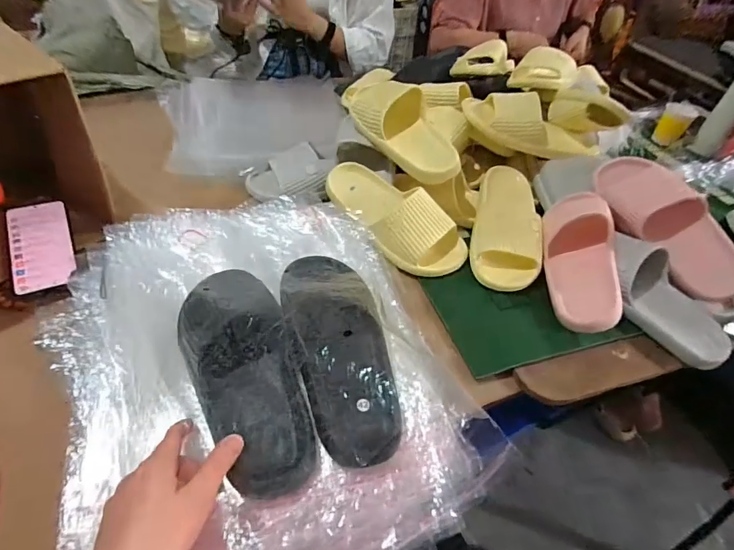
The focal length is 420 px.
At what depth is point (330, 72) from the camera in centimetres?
126.8

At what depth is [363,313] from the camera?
1.492 ft

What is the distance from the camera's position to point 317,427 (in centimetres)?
41.9

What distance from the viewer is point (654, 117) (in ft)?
4.032

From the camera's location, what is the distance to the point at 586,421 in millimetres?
1381

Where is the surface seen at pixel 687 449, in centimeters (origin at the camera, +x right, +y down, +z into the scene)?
(89.4, 48.5, 118.6)

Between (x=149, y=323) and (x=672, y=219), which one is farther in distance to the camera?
(x=672, y=219)

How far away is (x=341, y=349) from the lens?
1.455ft

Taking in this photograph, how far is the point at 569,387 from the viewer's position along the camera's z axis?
0.525 m

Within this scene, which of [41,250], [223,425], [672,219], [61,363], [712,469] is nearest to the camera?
[223,425]

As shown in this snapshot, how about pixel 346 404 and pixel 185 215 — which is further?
pixel 185 215

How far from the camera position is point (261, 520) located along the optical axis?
0.375 metres

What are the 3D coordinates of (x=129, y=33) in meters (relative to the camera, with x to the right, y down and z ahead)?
(-1.267, -1.291, 2.243)

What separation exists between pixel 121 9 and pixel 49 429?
2.369m

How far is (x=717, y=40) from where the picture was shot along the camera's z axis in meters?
1.571

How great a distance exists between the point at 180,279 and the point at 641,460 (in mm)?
1420

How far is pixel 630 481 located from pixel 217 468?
1.441 meters

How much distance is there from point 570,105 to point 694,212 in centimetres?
26.9

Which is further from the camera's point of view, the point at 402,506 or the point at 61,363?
the point at 61,363

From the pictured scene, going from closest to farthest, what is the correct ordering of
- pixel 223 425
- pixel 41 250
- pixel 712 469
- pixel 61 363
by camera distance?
pixel 223 425 → pixel 61 363 → pixel 41 250 → pixel 712 469

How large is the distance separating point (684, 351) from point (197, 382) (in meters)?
0.626

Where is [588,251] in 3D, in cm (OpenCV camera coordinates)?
(32.1, -3.5, 61.4)

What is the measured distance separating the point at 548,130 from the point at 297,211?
49.6 cm
